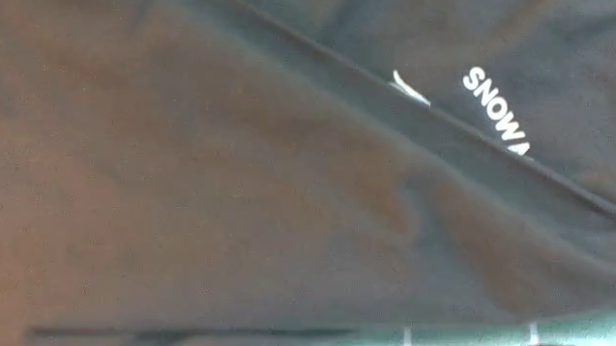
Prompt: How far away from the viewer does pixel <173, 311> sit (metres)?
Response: 0.310 meters

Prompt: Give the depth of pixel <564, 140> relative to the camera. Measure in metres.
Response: 0.347 meters

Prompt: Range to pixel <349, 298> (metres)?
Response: 0.317 meters

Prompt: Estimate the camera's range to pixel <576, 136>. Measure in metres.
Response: 0.348 meters

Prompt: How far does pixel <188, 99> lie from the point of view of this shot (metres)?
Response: 0.337 meters

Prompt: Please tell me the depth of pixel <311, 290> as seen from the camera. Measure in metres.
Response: 0.317 meters

